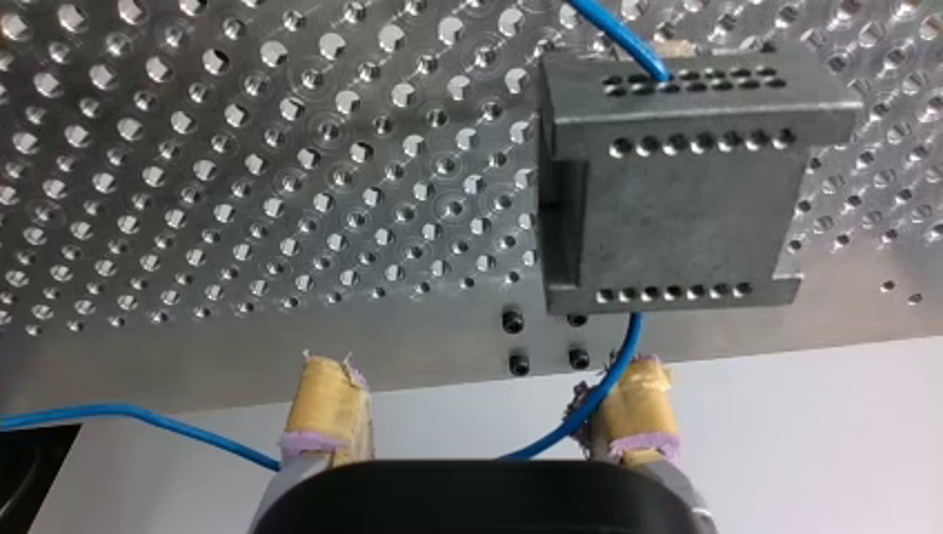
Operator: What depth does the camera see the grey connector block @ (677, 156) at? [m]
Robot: 0.102 meters
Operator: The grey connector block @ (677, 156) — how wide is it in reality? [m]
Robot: 0.047 meters
